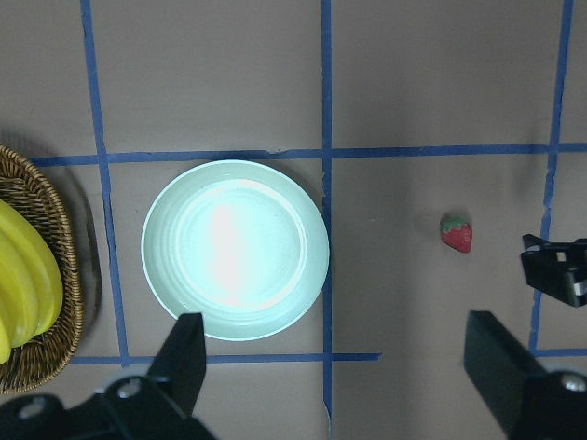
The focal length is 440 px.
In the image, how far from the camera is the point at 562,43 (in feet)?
1.413

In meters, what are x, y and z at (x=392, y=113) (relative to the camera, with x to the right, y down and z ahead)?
(0.103, -0.111, 0.450)

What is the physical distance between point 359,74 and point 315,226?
162 millimetres

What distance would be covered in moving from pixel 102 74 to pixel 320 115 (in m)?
0.228

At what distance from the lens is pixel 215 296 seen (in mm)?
491

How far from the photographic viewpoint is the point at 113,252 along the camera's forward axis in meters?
0.491

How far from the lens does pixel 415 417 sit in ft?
1.735

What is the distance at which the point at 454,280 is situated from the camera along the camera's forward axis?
0.489 metres

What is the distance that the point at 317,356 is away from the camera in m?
0.513

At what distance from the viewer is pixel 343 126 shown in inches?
17.89

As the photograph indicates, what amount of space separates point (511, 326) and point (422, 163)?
0.221 metres

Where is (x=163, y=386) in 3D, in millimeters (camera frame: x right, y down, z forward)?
(-33, 42, 110)

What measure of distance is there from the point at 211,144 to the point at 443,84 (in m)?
0.248

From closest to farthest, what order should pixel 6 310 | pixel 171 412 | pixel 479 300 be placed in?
1. pixel 171 412
2. pixel 6 310
3. pixel 479 300

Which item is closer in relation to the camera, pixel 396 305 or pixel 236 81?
pixel 236 81

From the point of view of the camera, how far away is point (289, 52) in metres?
0.440

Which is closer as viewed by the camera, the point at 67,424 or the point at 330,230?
the point at 67,424

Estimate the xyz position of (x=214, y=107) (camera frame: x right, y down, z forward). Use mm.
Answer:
(-81, -116, 453)

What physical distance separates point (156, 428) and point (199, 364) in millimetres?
57

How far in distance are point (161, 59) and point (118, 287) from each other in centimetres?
25.5

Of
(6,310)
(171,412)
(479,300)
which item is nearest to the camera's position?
(171,412)

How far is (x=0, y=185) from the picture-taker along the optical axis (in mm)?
471

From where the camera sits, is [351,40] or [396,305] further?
[396,305]
